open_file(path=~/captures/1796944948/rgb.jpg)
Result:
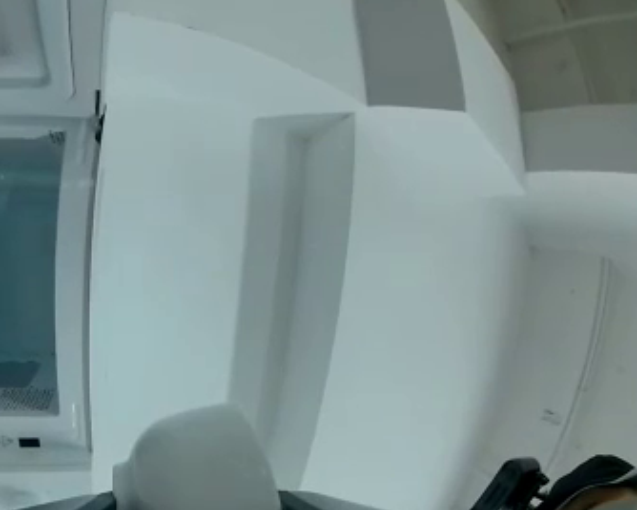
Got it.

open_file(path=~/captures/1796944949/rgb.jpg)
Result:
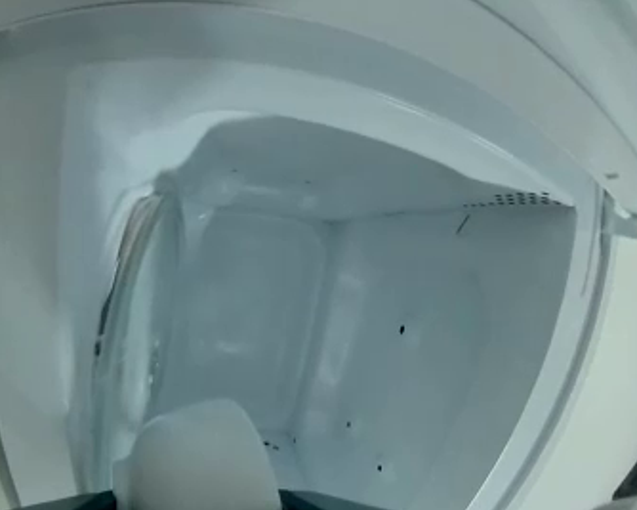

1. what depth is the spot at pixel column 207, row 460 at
I'd estimate 6.4 cm.
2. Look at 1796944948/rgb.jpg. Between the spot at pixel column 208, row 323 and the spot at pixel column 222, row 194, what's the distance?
28.1 cm or so.
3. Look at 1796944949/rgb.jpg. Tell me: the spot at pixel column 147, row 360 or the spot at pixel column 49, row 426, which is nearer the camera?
The spot at pixel column 49, row 426 is in front.
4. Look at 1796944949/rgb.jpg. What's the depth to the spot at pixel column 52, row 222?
About 5.5 cm from the camera.
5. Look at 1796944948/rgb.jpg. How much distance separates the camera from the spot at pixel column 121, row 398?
42.9 cm, roughly.
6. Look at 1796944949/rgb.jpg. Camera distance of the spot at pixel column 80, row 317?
6.7 cm or so.
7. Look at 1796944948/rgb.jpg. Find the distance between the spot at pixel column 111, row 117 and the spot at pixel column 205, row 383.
It comes to 59.2 cm.
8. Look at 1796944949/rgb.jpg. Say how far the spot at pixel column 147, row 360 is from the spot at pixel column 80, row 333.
Estimated: 11.2 cm.
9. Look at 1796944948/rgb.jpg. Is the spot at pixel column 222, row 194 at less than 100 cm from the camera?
Yes.
